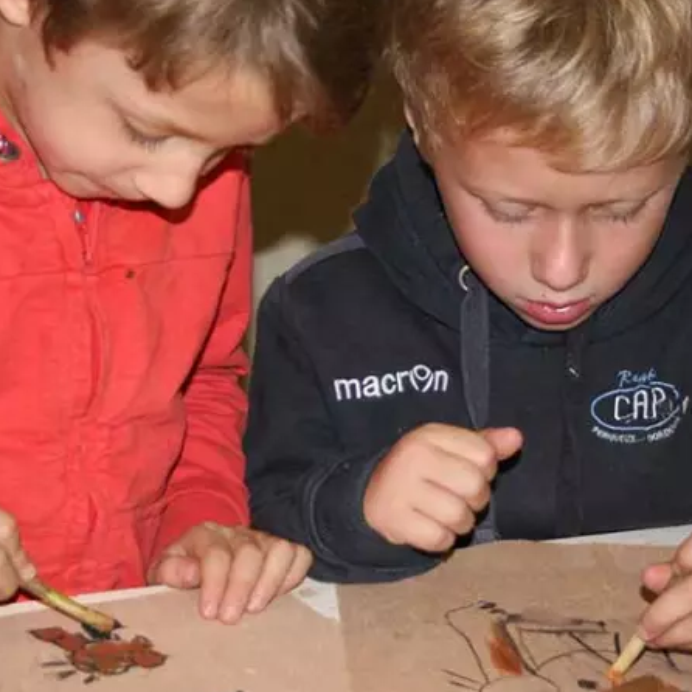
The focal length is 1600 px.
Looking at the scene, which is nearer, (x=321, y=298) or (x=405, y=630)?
(x=405, y=630)

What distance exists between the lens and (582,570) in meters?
1.03

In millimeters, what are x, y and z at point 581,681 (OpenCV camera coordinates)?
(135, 193, 912)

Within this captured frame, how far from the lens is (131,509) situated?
3.68 feet

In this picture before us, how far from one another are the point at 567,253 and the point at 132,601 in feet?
1.13

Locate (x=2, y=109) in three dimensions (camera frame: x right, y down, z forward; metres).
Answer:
(-0.21, -0.15, 1.00)

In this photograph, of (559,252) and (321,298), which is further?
(321,298)

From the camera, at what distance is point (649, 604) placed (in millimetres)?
1008

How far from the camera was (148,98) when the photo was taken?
882mm

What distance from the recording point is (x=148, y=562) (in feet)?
3.84

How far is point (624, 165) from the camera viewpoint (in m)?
0.98

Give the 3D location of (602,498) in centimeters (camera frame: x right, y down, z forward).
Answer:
(19, 12, 121)

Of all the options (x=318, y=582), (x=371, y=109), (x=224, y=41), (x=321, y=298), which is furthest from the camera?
(x=371, y=109)

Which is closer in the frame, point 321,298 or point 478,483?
point 478,483

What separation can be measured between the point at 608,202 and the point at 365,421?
0.92ft

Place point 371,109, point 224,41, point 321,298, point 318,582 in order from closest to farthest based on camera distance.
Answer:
point 224,41, point 318,582, point 321,298, point 371,109

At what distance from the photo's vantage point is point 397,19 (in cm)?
106

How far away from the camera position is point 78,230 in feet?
3.42

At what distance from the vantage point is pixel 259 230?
160 cm

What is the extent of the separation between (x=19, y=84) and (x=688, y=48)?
1.35 feet

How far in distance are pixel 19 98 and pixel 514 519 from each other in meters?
0.49

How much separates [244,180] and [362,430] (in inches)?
8.0

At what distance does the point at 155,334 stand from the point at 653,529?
37 centimetres
